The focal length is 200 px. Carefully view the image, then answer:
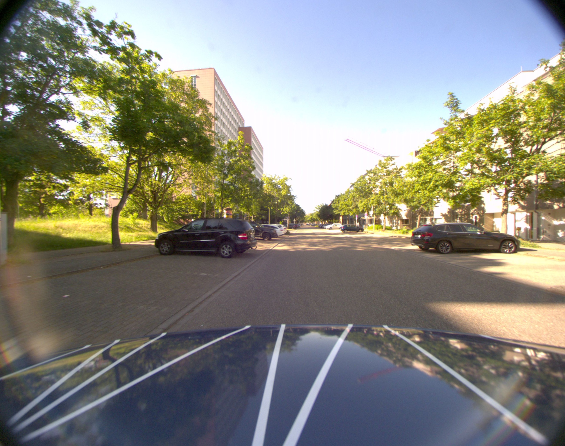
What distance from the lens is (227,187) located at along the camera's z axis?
21.5m

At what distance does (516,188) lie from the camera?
1358 cm

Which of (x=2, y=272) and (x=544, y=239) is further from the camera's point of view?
(x=544, y=239)

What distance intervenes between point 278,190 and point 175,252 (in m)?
22.0

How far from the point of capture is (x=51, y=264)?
7065mm

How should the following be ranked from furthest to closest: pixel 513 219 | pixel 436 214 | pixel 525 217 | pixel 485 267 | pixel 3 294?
pixel 436 214
pixel 513 219
pixel 525 217
pixel 485 267
pixel 3 294

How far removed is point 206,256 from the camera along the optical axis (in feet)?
31.6

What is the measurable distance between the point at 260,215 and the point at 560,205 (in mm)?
50171

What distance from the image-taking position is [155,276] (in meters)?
6.04

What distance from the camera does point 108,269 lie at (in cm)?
665

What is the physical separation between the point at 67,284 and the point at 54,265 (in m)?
3.12

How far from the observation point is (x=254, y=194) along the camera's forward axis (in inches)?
832

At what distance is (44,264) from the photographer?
23.2ft

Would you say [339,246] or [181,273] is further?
[339,246]

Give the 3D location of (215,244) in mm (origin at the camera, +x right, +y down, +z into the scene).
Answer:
(-2953, 817, 8534)

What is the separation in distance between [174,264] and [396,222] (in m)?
41.1

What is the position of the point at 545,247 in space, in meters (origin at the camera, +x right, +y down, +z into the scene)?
(14.91, 1.27, 11.28)

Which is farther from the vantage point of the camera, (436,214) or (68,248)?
(436,214)

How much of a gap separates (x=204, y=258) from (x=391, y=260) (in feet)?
27.9

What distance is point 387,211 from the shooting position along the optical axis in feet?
102

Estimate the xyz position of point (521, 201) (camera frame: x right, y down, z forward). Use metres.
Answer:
(16.42, -1.62, 13.67)

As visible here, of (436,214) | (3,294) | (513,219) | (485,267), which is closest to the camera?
(3,294)

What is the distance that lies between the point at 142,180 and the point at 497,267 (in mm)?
23567
